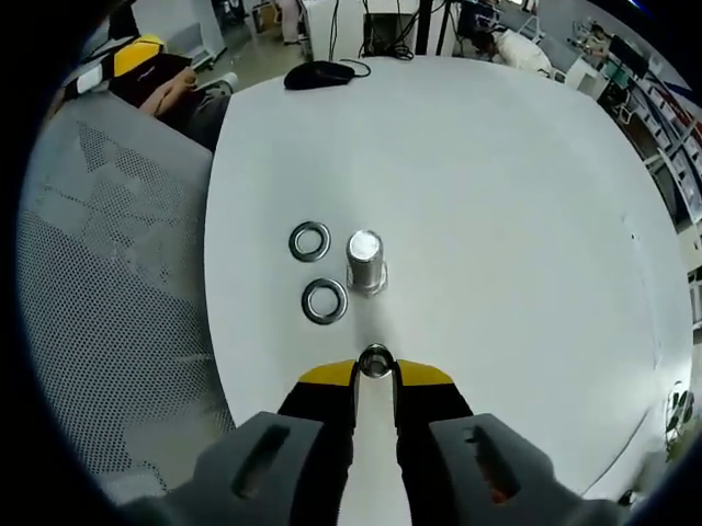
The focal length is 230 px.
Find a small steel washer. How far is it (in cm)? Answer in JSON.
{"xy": [318, 318], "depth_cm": 17.3}
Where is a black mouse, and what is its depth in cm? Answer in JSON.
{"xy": [320, 73], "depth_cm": 25.8}
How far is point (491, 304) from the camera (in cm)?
17.3
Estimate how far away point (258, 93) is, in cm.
29.4
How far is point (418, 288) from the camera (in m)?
0.18
